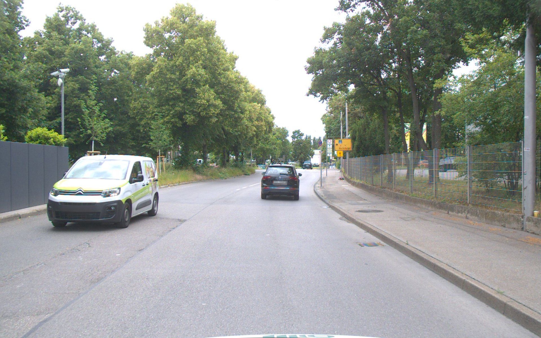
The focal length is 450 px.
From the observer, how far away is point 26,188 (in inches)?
532

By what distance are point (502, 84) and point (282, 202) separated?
9.76 m

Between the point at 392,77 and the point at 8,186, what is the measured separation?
1800 cm

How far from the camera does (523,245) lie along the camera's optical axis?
7.87 m

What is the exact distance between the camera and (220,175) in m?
47.8

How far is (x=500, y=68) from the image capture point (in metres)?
11.7

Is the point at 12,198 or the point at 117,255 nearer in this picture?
the point at 117,255

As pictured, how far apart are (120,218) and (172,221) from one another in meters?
1.96

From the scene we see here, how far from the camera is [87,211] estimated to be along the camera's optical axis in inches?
438

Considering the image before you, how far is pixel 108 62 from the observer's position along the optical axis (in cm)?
4347

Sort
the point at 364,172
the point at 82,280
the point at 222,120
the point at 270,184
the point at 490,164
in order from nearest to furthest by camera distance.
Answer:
the point at 82,280 → the point at 490,164 → the point at 270,184 → the point at 364,172 → the point at 222,120

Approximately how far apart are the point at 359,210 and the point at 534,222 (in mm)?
6507

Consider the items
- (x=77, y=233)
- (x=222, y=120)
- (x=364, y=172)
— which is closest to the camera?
(x=77, y=233)

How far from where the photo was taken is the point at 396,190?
1904cm

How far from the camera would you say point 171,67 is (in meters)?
39.5

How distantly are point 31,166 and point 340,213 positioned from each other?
9844mm

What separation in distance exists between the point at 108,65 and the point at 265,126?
27.4 metres

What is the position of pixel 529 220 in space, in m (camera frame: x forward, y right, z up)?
(9.04, 5.05, -1.02)

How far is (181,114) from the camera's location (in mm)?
40835

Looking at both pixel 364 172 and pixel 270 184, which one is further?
pixel 364 172

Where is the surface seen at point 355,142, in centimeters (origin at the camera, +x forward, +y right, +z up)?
(3561, 628, 176)

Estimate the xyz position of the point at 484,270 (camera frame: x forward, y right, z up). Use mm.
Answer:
(6229, 2874, -1359)

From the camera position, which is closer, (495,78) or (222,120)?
(495,78)
